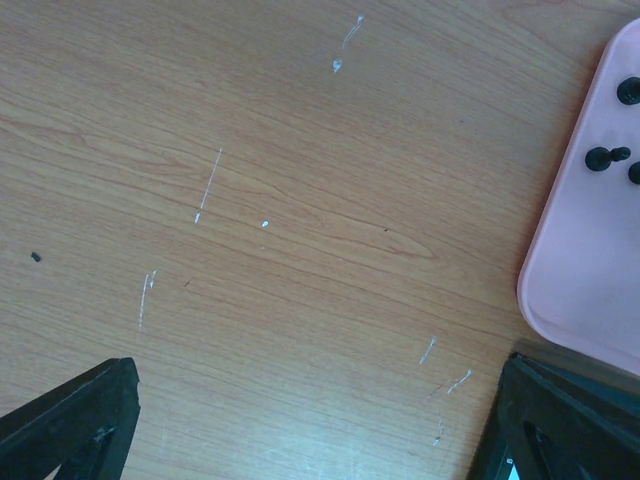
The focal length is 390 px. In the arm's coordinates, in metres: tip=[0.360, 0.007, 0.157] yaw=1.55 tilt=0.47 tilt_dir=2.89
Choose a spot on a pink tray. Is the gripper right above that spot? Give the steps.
Pink tray: at (578, 285)
Where the gripper would land: (291, 303)
Offset right in the image ≈ 0.189 m
Offset up in the image ≈ 0.009 m
Image right, in the arm's axes = (cos(yaw), sin(yaw)) = (cos(1.55), sin(1.55)) = (0.021, 1.000)
Image up, in the arm's axes = (-sin(yaw), cos(yaw)) = (-1.000, 0.021)
Move = offset right × image right + offset up × image up = 0.189 × (0.021, 1.000) + 0.009 × (-1.000, 0.021) = (-0.005, 0.189) m
Target = tip + move = (0.360, 0.007) + (-0.005, 0.189) = (0.355, 0.196) m
Length of the move = √((-0.005)² + 0.189²) = 0.189 m
Lined up (within 0.02 m)? 0.189 ≥ 0.02, so no
